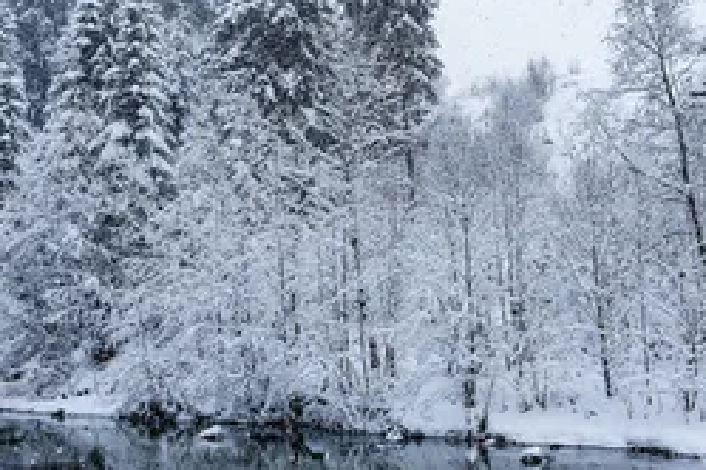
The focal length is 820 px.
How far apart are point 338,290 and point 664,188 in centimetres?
1058

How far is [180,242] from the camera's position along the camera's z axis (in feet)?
93.7

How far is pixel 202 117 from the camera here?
31.0 meters

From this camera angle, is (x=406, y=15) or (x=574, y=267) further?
(x=406, y=15)

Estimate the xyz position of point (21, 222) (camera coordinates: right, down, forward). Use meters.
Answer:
(-13.79, -0.59, 34.54)

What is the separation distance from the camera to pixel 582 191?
27179mm

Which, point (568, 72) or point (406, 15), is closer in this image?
point (406, 15)

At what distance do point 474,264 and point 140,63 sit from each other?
53.0 ft

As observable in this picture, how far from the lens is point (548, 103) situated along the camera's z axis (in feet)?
190

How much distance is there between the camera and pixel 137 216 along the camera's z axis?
3258 centimetres

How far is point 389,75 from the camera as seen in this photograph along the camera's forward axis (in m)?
28.9

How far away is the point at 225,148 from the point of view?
28785 millimetres

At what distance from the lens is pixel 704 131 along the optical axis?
2424 cm

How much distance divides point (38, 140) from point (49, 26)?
727 inches

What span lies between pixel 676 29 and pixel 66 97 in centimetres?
2357

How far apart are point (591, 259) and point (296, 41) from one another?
13.0 meters

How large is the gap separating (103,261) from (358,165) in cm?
1208

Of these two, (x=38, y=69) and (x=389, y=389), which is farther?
(x=38, y=69)

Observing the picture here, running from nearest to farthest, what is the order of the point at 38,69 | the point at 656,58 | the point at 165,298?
the point at 656,58 < the point at 165,298 < the point at 38,69

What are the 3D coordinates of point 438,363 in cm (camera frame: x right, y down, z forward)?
(250, 375, 2446)

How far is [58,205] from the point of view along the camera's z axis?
3362 centimetres

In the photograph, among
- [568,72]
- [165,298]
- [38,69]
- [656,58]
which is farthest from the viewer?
[568,72]

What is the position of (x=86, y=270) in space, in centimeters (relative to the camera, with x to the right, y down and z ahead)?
(-1057, 134, 3300)
